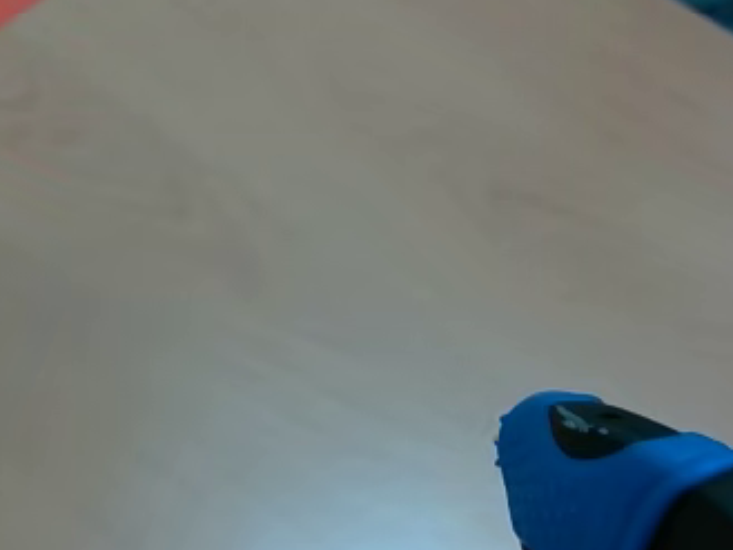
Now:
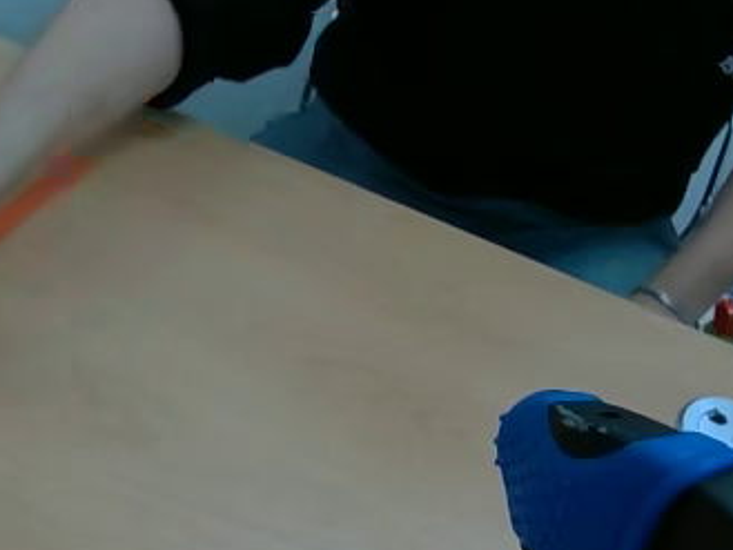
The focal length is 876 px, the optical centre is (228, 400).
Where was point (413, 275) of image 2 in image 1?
[660, 87]
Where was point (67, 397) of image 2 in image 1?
[157, 199]
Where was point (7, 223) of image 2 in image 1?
out of view
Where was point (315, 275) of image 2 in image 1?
[523, 68]
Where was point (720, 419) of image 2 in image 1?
out of view
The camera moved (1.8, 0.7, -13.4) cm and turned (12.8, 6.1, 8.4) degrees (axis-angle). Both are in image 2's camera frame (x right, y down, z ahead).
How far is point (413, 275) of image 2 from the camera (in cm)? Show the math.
Same point in image 1: (660, 87)
Lens distortion: too large to triangulate
Estimated depth ≈ 59.0 cm
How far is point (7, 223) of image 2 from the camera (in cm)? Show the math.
Same point in image 1: out of view, so can't triangulate
Estimated depth ≈ 55.9 cm
